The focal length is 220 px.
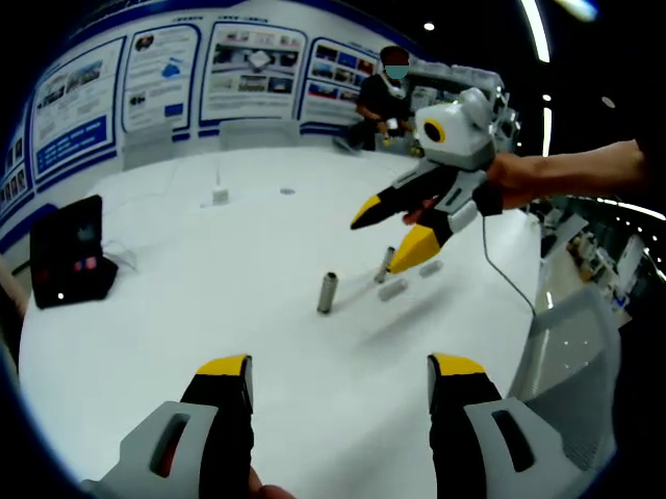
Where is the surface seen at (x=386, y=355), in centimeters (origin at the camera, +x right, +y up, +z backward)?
(5.5, -11.1, -22.2)

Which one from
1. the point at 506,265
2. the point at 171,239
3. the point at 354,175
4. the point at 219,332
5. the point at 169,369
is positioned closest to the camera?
the point at 169,369

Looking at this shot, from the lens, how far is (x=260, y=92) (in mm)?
1561

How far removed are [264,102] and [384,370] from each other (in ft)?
7.419

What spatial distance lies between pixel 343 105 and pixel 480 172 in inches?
101.52

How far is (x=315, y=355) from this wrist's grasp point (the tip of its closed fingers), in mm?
107

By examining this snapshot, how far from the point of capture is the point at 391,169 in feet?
3.212

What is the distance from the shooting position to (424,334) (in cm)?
25.2

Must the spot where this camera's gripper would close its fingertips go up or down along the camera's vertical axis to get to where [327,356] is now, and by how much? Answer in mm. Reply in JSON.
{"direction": "down", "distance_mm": 46}

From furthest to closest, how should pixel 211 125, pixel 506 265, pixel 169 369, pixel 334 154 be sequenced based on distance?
pixel 211 125 → pixel 334 154 → pixel 506 265 → pixel 169 369

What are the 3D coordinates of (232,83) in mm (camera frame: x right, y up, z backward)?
(-917, 1512, -1350)

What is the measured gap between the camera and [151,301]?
0.203 m

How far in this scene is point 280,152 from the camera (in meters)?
0.895

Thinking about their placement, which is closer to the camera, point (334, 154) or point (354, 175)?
point (354, 175)

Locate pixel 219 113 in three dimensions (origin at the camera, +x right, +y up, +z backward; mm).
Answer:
(-1049, 1260, -1472)

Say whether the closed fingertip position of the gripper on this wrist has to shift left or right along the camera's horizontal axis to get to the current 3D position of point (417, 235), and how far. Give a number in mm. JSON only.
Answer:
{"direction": "right", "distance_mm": 63}

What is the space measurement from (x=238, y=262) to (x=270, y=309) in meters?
0.097

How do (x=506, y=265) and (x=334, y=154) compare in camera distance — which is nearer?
(x=506, y=265)

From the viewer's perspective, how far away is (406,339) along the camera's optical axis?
0.243m

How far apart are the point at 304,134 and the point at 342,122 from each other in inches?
20.69

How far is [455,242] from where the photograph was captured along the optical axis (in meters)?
0.480

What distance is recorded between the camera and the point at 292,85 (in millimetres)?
1685

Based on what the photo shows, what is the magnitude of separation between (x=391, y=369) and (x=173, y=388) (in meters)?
0.225

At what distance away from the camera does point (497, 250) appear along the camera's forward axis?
511 millimetres

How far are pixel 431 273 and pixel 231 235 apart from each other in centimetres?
35.0

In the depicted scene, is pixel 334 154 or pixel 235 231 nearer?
pixel 235 231

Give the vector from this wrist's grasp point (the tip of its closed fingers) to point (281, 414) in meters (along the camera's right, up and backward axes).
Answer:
(-0.052, -0.082, -0.037)
